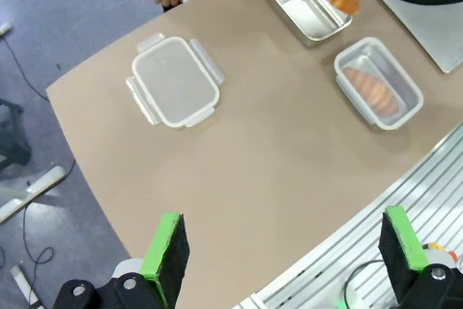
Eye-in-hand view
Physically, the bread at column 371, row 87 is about 5.2 inches in length.
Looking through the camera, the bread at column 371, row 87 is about 29.2 inches away.
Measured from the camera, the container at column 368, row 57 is 30.2 inches away.
